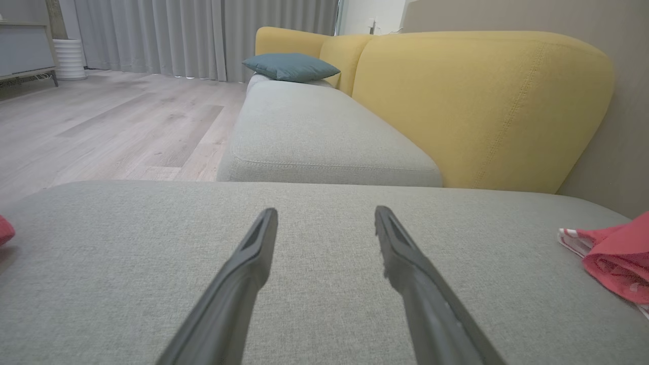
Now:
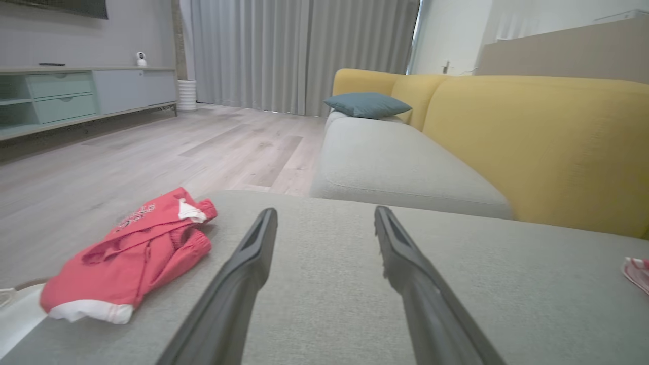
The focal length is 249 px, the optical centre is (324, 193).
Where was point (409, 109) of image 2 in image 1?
[338, 72]
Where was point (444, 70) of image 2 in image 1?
[371, 30]
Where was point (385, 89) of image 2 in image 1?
[312, 51]
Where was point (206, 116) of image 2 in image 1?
[98, 85]
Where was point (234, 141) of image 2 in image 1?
[135, 114]
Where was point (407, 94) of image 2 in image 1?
[335, 56]
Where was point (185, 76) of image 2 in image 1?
[64, 34]
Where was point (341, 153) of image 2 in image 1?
[256, 121]
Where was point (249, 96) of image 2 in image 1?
[155, 59]
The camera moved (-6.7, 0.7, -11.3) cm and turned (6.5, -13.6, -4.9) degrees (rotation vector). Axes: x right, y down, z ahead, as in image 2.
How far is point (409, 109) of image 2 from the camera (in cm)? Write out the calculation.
Same point in image 1: (338, 72)
Lens distortion: small
Without the rotation = (338, 72) rotated by (-6.5, 13.6, 4.9) degrees = (406, 105)
Disparity in y = 105 - 109 = -4 px, too small to triangulate
Depth ≈ 178.3 cm
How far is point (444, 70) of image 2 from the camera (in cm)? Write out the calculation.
Same point in image 1: (371, 30)
Lens distortion: small
Without the rotation = (371, 30) rotated by (-6.5, 13.6, 4.9) degrees = (444, 64)
Disparity in y = 64 - 70 = -6 px, too small to triangulate
Depth ≈ 210.3 cm
